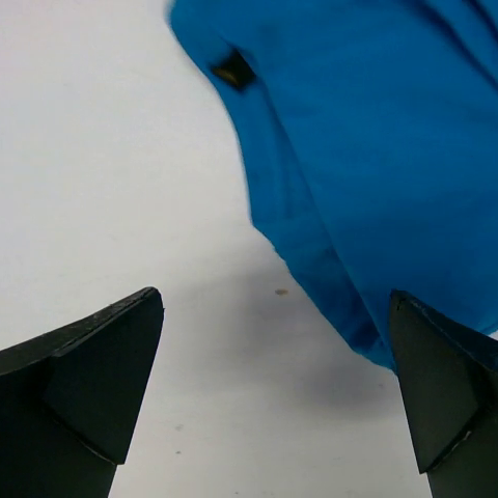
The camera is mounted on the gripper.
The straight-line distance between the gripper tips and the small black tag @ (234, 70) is 11 cm.
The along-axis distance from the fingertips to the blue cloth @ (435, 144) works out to 8 cm.
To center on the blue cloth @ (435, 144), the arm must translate right.
